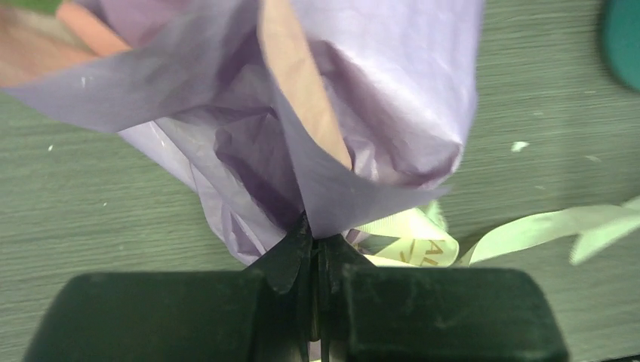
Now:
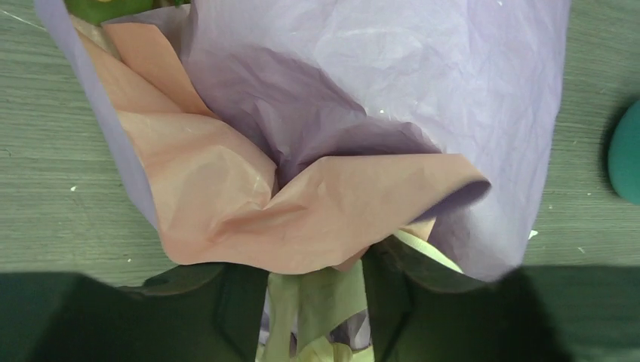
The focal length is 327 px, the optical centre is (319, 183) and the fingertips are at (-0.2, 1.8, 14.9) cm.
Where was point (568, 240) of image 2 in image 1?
[572, 149]
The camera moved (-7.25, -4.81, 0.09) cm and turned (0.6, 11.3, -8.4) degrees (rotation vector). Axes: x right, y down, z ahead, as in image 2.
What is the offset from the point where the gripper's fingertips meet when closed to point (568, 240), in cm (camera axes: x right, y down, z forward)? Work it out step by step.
Match in image 1: (572, 149)
Lens distortion: small
Corrected for the turn = (572, 149) rotated by (-0.6, -11.3, 8.4) degrees = (483, 185)
Shift in x = 483 − 568 = -85 px
Pixels from centre = 483 − 319 = 164 px
Depth = (focal length × move right − pixels from centre × move ahead) ÷ shift = (327 × (-7.25) − 164 × 0.09) ÷ (-85) = (-2370.75 − 14.76) ÷ (-85) = -2385.51 ÷ (-85) = 28.1 cm
Right of the camera ≈ 21.7 cm
Down from the camera ≈ 5.0 cm
Offset = (right, down, depth) − fingertips = (21.7, 5.0, 28.1) − (-0.2, 1.8, 14.9) = (21.9, 3.2, 13.2) cm
If I closed now, would that point be between the fingertips? no
